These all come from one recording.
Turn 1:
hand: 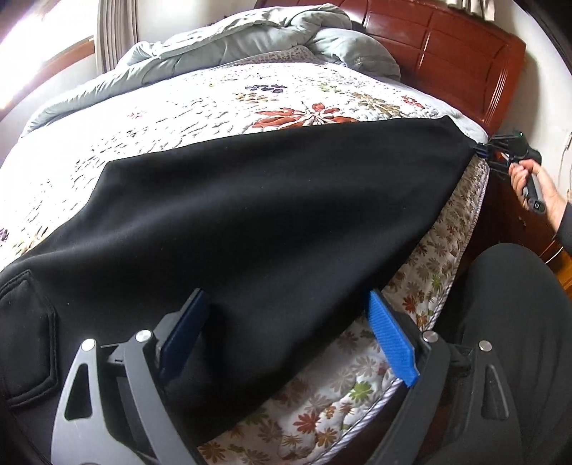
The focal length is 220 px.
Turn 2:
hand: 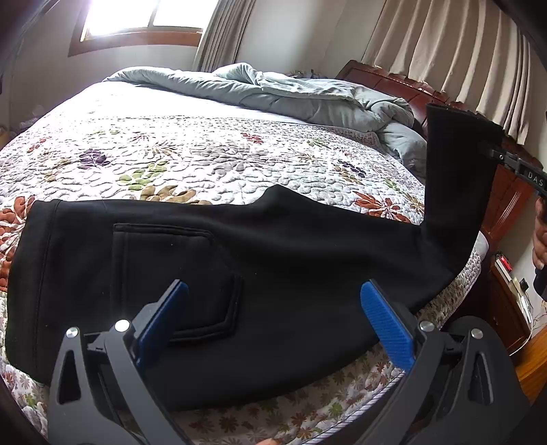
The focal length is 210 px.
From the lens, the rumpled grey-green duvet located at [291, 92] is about 85cm away.
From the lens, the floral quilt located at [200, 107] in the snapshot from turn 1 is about 31cm away.
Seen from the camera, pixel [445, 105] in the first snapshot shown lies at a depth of 57cm.
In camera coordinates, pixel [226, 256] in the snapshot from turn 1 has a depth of 13cm.
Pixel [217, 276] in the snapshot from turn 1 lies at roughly 12cm from the camera.
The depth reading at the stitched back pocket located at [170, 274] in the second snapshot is 14cm.
